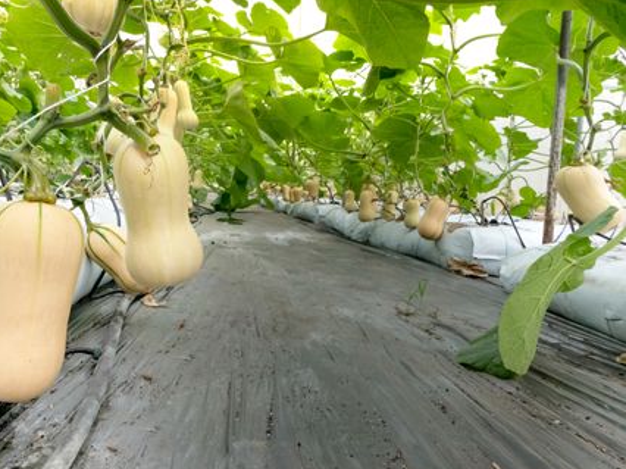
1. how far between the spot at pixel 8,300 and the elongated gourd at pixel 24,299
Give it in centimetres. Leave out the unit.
1.9
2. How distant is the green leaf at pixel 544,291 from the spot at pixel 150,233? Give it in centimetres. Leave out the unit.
50.8
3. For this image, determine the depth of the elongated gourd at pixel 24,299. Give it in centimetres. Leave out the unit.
79.4
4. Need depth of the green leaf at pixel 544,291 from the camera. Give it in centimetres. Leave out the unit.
78.0
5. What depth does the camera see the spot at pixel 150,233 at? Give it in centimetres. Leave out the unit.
87.7
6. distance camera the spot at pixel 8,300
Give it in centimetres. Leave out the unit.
79.1
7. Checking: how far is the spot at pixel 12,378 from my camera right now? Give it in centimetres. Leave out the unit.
78.9
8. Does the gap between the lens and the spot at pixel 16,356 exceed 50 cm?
Yes.
